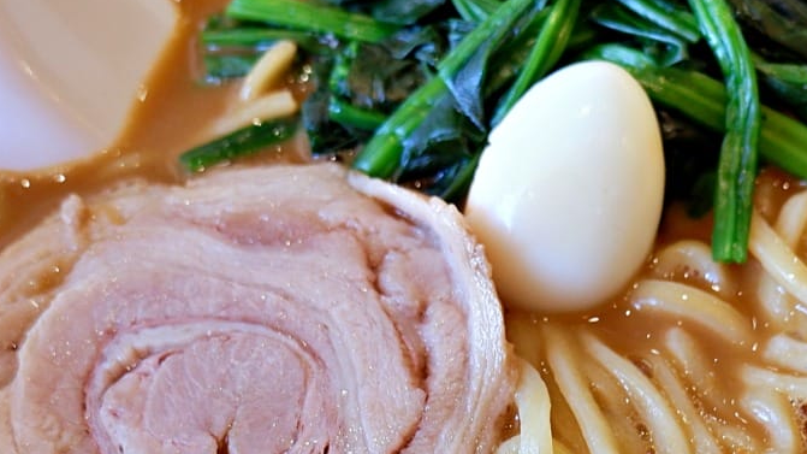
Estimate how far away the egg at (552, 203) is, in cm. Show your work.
Edges: (565, 66), (563, 313)
Real size ≈ 3.2 cm
Size in the image = √((565 − 563)² + (313 − 66)²) = 247 px
Focal length ≈ 1540 px
Depth = focal length × real size / size in the image = 1540 × 3.2 / 247 = 20.0 cm
